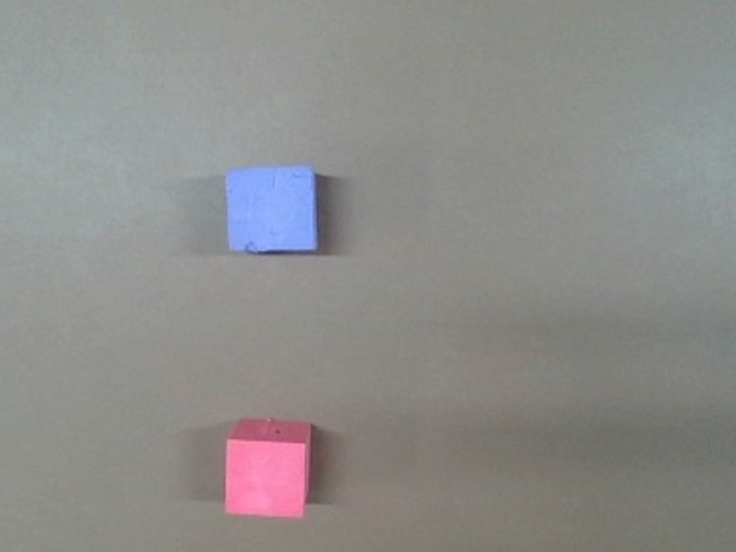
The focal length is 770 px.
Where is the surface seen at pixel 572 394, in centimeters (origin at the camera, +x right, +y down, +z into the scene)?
(16.6, 9.7, 62.2)

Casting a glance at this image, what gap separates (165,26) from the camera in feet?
1.96

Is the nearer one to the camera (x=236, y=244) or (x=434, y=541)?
(x=236, y=244)

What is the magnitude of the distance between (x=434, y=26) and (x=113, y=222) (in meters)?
0.29

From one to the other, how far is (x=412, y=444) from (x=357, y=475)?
5.3cm

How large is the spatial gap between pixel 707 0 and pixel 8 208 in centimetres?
55.9

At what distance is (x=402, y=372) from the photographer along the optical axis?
0.62m

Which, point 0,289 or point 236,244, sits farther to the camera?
point 0,289

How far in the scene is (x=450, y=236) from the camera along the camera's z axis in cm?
61.2

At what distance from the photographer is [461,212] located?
611 millimetres

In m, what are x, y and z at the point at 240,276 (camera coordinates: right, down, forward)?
(-0.102, 0.001, 0.610)

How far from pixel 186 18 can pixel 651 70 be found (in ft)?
1.17

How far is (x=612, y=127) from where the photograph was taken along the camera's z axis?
0.61 m

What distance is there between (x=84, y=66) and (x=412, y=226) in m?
0.28

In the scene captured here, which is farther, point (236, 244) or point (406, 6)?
point (406, 6)

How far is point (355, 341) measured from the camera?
2.020 ft

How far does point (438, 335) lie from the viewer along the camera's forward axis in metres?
0.62

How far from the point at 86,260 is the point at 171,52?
17.4 centimetres

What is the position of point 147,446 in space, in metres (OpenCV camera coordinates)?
(-0.183, 0.141, 0.617)

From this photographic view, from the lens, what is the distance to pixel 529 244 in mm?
614

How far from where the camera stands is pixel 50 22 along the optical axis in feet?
1.95
